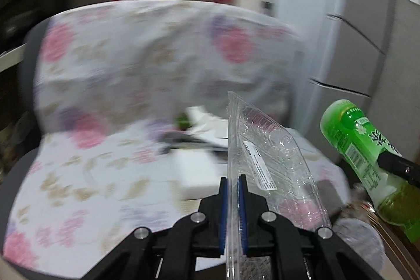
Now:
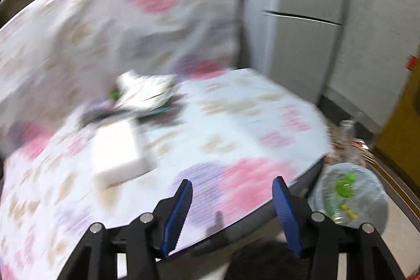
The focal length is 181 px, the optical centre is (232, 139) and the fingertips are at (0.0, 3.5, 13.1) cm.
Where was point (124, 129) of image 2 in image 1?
[205, 157]
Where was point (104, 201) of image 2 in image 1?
[182, 211]
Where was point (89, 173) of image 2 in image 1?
[166, 183]
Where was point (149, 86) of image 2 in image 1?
[224, 127]
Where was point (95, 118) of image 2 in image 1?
[171, 139]
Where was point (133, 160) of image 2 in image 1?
[217, 185]
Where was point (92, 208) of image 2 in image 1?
[168, 214]
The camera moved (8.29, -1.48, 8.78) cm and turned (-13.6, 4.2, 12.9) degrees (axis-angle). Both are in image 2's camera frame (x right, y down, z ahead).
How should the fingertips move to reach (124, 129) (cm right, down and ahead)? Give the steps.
Same point in image 1: (205, 157)
Lens distortion: too large to triangulate
Depth by eye ≈ 22.9 cm
Right of the camera ≈ -15.6 cm
Down from the camera ≈ -1.5 cm
Offset = (right, down, depth) - fingertips = (-15.6, -1.5, 22.9) - (0.0, 3.5, 13.1) = (-15.6, -5.0, 9.8) cm
Would closing now pinch that exact spot? no
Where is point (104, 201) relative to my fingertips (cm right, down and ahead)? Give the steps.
Same point in image 1: (182, 211)
Lens distortion: too large to triangulate
Depth by eye ≈ 17.1 cm
Right of the camera ≈ -15.7 cm
Down from the camera ≈ 7.7 cm
Offset = (right, down, depth) - fingertips = (-15.7, 7.7, 17.1) - (0.0, 3.5, 13.1) = (-15.7, 4.2, 4.0) cm
Would closing now pinch that exact spot? no
